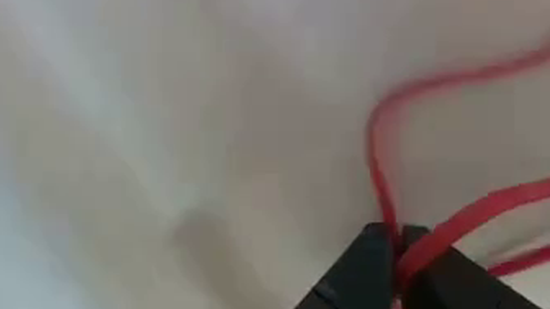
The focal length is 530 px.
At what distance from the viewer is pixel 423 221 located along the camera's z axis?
4.16 inches

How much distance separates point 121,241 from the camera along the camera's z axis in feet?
0.40

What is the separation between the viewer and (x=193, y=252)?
0.390 feet

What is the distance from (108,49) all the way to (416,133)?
0.209 ft

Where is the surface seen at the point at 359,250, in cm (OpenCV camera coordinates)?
(1.5, 1.6, 9.0)

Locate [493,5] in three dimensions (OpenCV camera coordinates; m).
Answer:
(0.040, -0.028, 0.094)

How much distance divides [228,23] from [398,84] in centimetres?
3.5

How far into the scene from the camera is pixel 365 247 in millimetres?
92

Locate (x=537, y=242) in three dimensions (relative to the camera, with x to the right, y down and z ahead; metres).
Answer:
(0.053, 0.018, 0.101)

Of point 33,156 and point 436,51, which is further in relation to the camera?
point 33,156

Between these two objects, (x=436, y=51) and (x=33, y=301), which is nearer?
(x=436, y=51)

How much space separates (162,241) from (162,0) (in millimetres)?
50

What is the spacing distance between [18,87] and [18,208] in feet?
0.09

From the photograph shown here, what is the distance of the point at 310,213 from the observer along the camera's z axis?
11.1cm

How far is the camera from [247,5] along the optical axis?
0.10 metres

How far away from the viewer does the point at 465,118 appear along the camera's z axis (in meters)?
0.10

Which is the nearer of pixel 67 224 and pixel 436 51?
pixel 436 51

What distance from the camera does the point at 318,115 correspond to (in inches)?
4.17

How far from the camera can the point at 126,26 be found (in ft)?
0.36

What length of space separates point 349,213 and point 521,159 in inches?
1.41

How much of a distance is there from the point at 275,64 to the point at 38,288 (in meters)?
0.08
